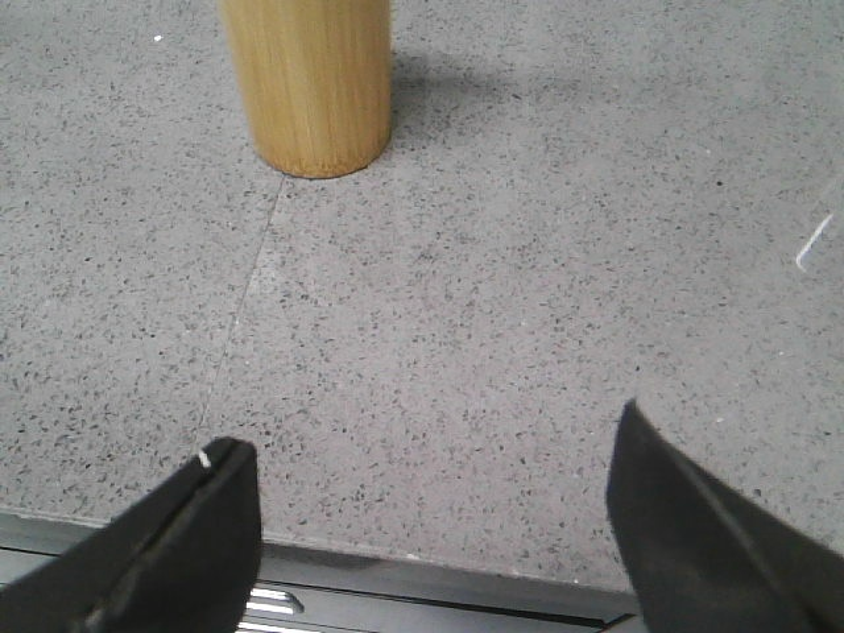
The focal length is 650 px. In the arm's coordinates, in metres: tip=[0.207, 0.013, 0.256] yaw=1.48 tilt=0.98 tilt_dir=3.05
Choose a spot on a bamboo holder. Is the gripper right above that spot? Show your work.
Bamboo holder: at (311, 58)
Going straight down, the gripper lands at: (434, 625)
Gap right in the picture: about -0.050 m
Gap up in the picture: about 0.216 m
Picture right, in the arm's axes = (cos(yaw), sin(yaw)) = (cos(1.48), sin(1.48)) = (0.091, 0.996)
Picture up, in the arm's axes = (-sin(yaw), cos(yaw)) = (-0.996, 0.091)
Move = gap right * picture right + gap up * picture up = -0.050 * (0.091, 0.996) + 0.216 * (-0.996, 0.091) = (-0.220, -0.030) m
Goal = tip + move = (0.207, 0.013) + (-0.220, -0.030) = (-0.013, -0.017) m
Length of the move = sqrt((-0.220)^2 + (-0.030)^2) = 0.222 m
Lined up (within 0.02 m)? 0.222 >= 0.02, so no
